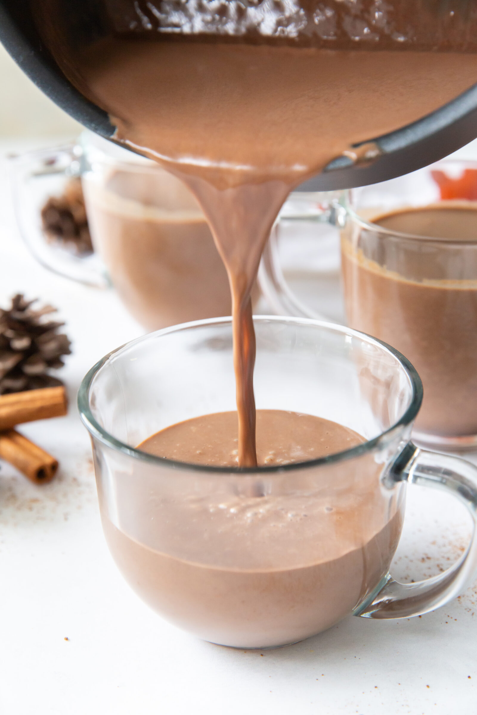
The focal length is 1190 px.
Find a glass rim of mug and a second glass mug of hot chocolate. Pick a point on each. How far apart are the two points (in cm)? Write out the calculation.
Glass rim of mug: at (249, 470), depth ≈ 35.9 cm
Second glass mug of hot chocolate: at (126, 231), depth ≈ 52.9 cm
Difference in the image plane ≈ 10.5 cm
Depth difference = 52.9 − 35.9 = 17.0 cm
Distance = √(difference in the image plane² + depth difference²) = √(10.5² + 17.0²) = 20.0 cm
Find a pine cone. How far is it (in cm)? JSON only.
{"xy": [68, 219], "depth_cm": 66.9}
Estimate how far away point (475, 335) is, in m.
0.463
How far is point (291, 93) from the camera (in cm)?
41.5
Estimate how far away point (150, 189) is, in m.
0.522
